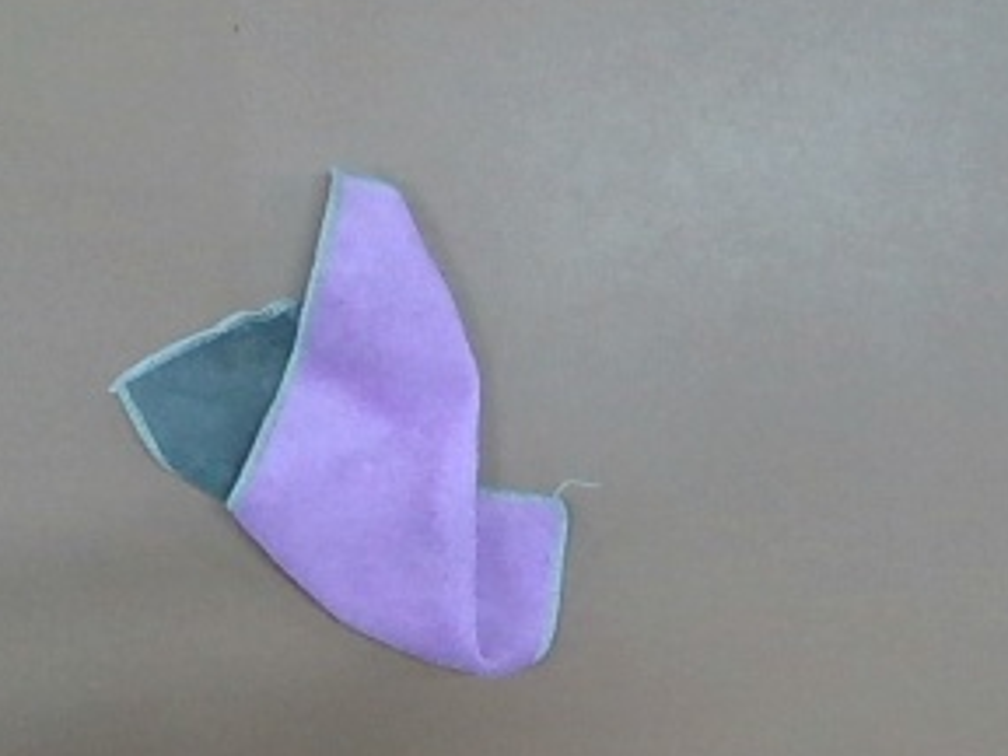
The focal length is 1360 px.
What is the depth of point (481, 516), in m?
0.634
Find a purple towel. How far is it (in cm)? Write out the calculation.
Location: (330, 418)
Opposite edges: (260, 308), (555, 618)
Span in the image = √((555 - 260)² + (618 - 308)²) = 428 px
Physical span ≈ 19.9 cm
Depth = focal length × physical span / span in the image = 1360 × 19.9 / 428 = 63.2 cm
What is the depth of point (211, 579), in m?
0.641
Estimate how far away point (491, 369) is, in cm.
63.1
